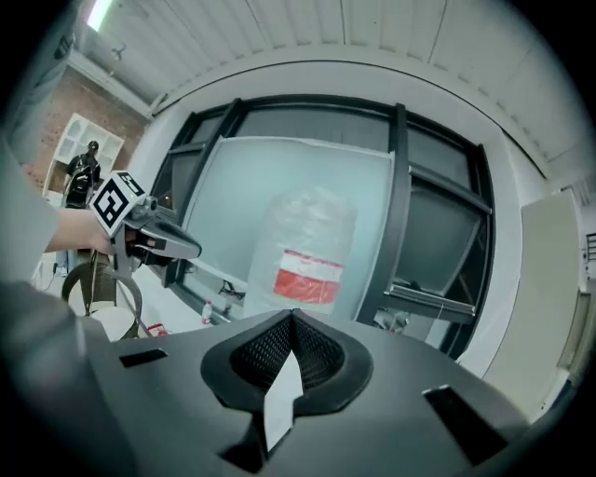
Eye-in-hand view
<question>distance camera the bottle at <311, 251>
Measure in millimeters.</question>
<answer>292 millimeters from the camera.</answer>
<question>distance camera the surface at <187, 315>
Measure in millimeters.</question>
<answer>874 millimeters from the camera.</answer>
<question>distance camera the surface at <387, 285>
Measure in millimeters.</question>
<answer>690 millimeters from the camera.</answer>
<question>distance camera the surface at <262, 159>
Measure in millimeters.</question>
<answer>1008 millimeters from the camera.</answer>
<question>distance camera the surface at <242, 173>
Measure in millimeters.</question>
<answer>1035 millimeters from the camera.</answer>
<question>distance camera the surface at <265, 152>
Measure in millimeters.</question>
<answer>1008 millimeters from the camera.</answer>
